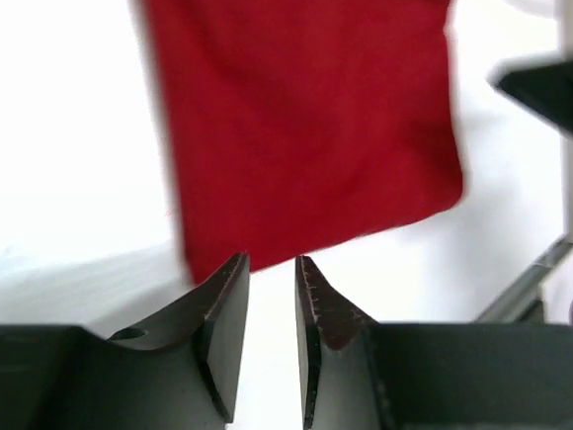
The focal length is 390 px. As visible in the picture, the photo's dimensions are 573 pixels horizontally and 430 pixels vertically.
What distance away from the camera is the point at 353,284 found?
282mm

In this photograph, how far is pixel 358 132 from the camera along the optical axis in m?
0.274

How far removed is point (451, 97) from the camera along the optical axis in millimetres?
348

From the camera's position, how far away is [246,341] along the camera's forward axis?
22.3cm

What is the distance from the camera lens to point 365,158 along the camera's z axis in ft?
0.919

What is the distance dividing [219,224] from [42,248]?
8.3 centimetres

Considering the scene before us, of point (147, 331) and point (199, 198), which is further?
point (199, 198)

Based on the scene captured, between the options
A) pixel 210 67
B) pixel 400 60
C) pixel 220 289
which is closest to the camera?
pixel 220 289

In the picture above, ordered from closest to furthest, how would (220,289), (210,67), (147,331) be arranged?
(147,331), (220,289), (210,67)

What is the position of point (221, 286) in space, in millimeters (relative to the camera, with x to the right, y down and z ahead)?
(-18, 20, 107)

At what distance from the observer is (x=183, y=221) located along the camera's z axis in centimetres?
19.5

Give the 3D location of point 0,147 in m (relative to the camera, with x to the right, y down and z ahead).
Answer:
(-0.109, -0.026, 0.147)

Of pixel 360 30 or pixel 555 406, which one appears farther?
pixel 360 30

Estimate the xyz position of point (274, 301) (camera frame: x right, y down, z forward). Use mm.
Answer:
(-7, 53, 235)

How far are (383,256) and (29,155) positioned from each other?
0.241m

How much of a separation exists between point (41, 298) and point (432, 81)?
1.028 feet

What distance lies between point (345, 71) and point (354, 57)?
0.047 ft

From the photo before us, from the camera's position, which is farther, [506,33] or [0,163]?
[506,33]

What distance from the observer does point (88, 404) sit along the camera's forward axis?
3.9 cm

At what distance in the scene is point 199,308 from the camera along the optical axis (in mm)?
91

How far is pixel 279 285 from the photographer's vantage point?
0.237 m

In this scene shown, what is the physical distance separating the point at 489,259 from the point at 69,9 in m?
0.437

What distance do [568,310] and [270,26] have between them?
2.178 ft
